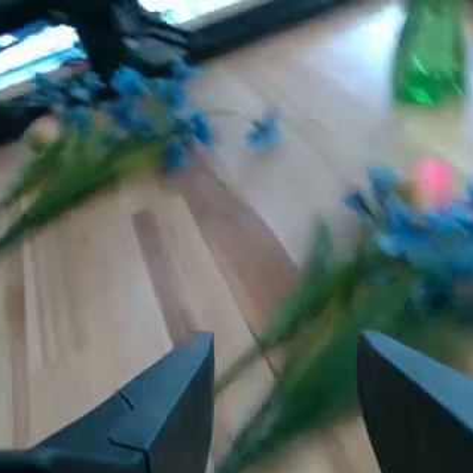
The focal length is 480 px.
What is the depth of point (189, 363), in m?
0.085
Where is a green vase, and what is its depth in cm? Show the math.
Position in the image: (432, 43)
Endpoints: (396, 52), (464, 52)
Apparent span = 464 - 396 = 68 px
Real span ≈ 5.2 cm
Depth = focal length * real span / apparent span = 480 * 5.2 / 68 = 36.7 cm
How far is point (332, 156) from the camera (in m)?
0.370
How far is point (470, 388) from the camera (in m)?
0.076
